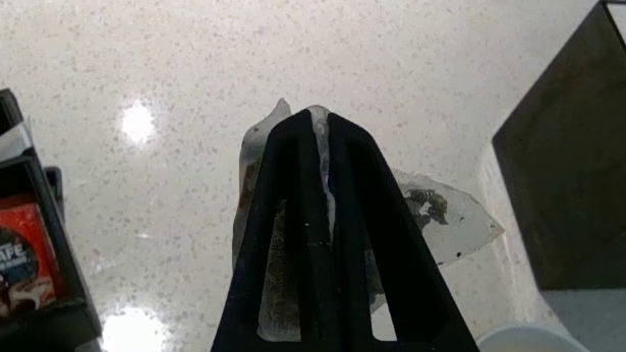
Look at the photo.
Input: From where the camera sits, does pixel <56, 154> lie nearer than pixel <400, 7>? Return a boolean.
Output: true
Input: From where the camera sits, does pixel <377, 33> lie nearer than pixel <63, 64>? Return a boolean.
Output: false
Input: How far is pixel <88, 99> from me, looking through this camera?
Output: 46.9 cm
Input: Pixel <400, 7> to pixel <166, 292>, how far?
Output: 33.0 cm
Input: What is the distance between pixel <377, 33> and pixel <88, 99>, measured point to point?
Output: 24.7 cm
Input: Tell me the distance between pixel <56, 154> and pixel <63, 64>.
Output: 7.8 cm
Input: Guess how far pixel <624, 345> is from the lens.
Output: 46.8 cm
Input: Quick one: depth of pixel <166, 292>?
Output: 41.3 cm
